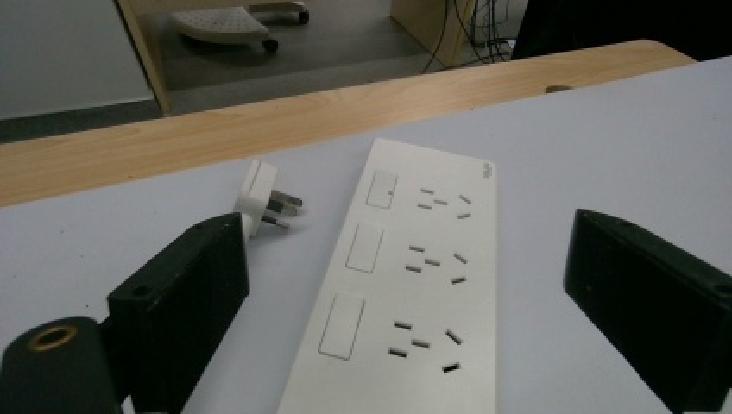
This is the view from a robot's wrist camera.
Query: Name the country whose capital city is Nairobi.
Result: Nairobi is the capital city of Kenya.
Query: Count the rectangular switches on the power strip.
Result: There are three rectangular switches on the power strip.
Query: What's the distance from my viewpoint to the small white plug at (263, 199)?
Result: That's 8.1 inches.
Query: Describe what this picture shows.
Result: A white power strip and a white plug lie on a pale tabletop between black gripper fingers, with office furniture and cables in the background.
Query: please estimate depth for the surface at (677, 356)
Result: Maybe 2.7 inches.
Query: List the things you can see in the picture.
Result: I can see a power strip, a plug, black gripper fingers, a table with a wooden edge, a chair base with casters and some cables.
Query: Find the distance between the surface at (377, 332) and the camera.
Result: It's roughly 6.6 inches from the lens.
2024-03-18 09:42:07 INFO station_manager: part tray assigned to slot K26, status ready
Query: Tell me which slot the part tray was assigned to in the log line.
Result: The part tray was assigned to slot K26.
